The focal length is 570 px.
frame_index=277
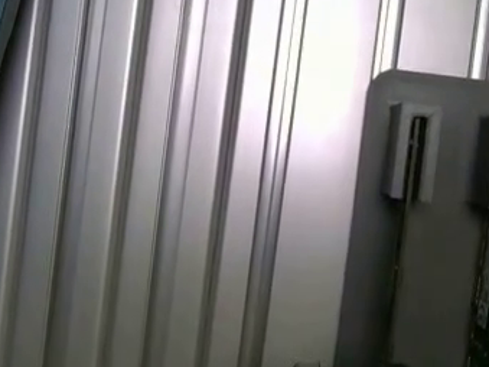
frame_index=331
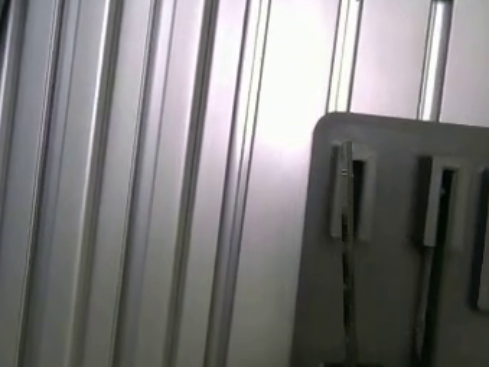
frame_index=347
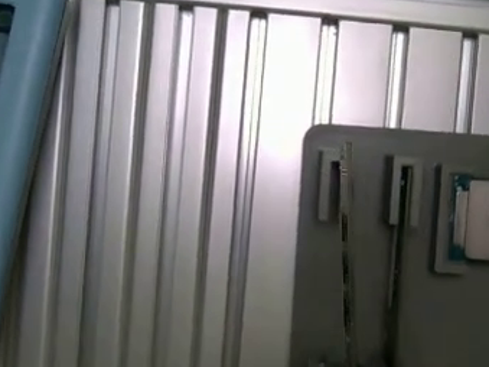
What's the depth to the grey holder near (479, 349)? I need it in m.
Estimated at 0.305 meters.
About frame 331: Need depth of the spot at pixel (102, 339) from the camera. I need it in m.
Its depth is about 0.253 meters.
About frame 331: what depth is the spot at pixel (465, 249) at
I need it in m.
It's roughly 0.235 meters from the lens.
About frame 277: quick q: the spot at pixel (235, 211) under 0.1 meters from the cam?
No
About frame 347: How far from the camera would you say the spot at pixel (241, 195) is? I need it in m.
Around 0.320 meters.
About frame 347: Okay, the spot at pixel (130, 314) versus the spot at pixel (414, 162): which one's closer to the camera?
The nearer one is the spot at pixel (414, 162).
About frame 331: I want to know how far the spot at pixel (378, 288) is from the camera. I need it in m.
The camera is 0.239 meters from the spot at pixel (378, 288).
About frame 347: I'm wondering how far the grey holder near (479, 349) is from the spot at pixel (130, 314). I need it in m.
0.194 meters
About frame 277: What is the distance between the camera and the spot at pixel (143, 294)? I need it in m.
About 0.235 meters from the camera.
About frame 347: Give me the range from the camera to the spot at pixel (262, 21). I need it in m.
I'd say 0.313 meters.
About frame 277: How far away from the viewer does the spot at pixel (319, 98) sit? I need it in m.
The depth is 0.225 meters.
